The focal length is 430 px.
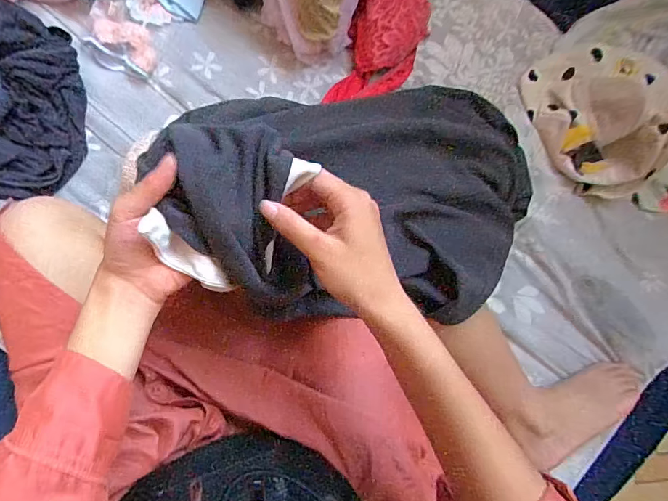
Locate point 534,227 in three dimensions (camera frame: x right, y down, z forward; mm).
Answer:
(306, -33, 710)

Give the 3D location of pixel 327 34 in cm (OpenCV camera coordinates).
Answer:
(-1.3, -28.7, 59.1)

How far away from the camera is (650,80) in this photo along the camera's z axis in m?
0.74

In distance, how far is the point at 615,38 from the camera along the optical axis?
2.468 ft

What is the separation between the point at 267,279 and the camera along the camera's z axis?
1.546ft

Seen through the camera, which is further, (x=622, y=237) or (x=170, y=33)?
(x=622, y=237)

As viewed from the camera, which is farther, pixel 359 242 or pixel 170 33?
pixel 170 33

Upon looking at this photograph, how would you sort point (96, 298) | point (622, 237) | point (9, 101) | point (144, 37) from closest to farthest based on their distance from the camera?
1. point (96, 298)
2. point (9, 101)
3. point (144, 37)
4. point (622, 237)

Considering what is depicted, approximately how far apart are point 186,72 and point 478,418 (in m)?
0.56

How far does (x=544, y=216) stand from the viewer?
723 mm

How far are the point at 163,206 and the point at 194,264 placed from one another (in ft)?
0.16

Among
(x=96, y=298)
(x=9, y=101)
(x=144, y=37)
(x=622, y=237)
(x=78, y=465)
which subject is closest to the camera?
(x=78, y=465)

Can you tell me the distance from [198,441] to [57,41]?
1.673ft

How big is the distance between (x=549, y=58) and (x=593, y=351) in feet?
1.54

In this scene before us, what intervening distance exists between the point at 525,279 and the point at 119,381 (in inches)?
23.95

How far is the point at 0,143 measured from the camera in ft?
1.66

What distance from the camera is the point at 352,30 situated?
0.63 meters

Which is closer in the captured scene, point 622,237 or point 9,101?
point 9,101

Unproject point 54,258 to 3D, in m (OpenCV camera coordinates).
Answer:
(-0.287, 0.009, 0.414)

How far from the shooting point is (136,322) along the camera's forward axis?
12.16 inches

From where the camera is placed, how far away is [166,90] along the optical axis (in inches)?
22.95

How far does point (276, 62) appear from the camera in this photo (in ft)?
2.06

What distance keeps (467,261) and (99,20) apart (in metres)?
0.56
